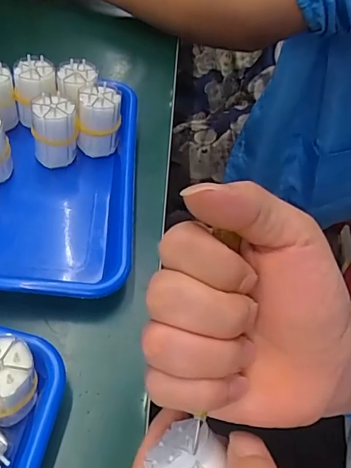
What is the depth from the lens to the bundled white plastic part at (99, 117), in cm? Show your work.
Edges: (100, 85), (99, 157)
Actual size across the line of sight ≈ 6.8 cm
Apparent size = sqrt((100 - 99)^2 + (157 - 85)^2) = 72 px
Focal length ≈ 440 px
Distance from the camera = focal length * actual size / apparent size = 440 * 6.8 / 72 = 41.6 cm
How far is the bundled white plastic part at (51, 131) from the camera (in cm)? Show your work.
Edges: (54, 94), (54, 168)
Actual size across the line of sight ≈ 6.8 cm
Apparent size = 168 - 94 = 74 px
Distance from the camera = focal length * actual size / apparent size = 440 * 6.8 / 74 = 40.4 cm
